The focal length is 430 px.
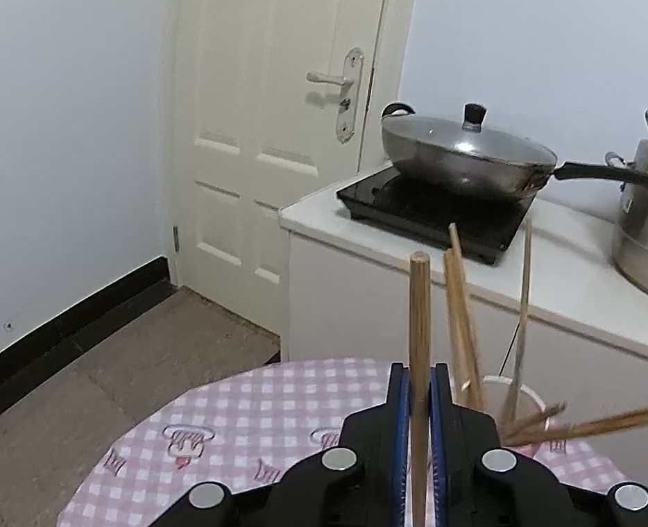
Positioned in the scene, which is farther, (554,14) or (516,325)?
(554,14)

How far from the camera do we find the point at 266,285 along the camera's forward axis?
60.80 inches

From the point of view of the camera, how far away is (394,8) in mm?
907

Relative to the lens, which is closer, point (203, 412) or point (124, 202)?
point (203, 412)

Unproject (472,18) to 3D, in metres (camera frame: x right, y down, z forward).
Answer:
(0.309, -0.567, 0.825)

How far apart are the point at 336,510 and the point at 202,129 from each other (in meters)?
1.522

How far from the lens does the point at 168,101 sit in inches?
58.22

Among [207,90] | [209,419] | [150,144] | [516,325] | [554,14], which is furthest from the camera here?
[150,144]

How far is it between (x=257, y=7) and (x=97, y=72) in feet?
1.999

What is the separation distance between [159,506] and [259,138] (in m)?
1.157

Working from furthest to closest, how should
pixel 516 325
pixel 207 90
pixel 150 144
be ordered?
pixel 150 144, pixel 207 90, pixel 516 325

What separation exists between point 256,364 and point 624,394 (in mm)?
1219

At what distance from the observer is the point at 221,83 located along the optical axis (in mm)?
1311

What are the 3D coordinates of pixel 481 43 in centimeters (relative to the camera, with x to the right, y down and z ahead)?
(33.4, -50.8, 83.9)

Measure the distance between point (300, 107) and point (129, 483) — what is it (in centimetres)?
106.5

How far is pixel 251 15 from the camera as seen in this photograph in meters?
1.150

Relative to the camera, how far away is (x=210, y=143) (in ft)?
4.719

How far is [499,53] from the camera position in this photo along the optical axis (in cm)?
82.6

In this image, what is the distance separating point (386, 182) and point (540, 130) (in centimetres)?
41.0

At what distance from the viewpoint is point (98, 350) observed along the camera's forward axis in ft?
4.791

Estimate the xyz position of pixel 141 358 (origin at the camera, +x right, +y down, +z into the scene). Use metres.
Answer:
(-0.683, 0.335, 1.452)

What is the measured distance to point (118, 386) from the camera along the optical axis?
1322mm

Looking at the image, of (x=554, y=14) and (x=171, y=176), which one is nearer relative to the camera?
(x=554, y=14)
